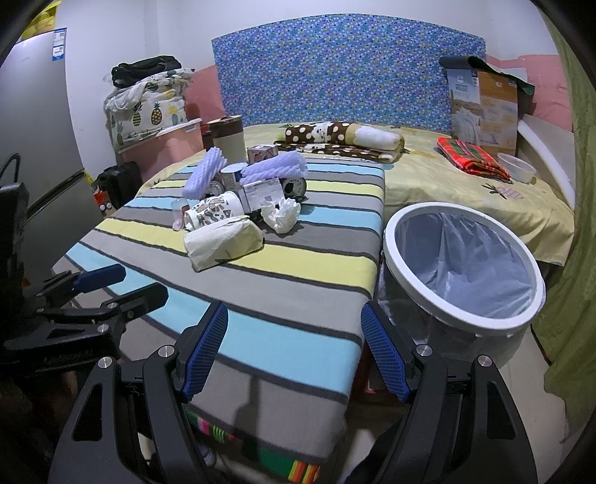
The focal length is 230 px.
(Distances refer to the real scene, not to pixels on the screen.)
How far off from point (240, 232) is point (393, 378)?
0.215 meters

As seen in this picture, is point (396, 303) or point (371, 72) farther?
point (371, 72)

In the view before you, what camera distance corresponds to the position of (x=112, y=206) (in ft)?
3.362

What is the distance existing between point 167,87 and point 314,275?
1.384 m

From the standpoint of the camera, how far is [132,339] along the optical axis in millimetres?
175

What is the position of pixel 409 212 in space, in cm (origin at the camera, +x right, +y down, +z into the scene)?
(17.2, -5.3, 30.0)

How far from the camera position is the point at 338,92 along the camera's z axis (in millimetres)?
1217

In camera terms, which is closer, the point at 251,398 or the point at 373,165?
the point at 251,398

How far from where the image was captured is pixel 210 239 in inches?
9.63

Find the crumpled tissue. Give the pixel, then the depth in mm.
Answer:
(281, 215), 276 mm

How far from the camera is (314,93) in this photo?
1.264 m

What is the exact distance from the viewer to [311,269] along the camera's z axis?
23.7 cm

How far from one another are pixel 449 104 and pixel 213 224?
1.617 metres

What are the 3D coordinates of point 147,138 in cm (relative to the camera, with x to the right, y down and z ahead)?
(-80.8, -61.7, 99.2)

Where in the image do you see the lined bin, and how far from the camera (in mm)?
[462,268], 322 mm

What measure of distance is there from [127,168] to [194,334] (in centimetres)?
136.4

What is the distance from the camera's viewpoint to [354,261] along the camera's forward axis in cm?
23.8

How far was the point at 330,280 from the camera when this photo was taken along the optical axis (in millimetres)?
221

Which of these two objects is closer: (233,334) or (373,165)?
(233,334)
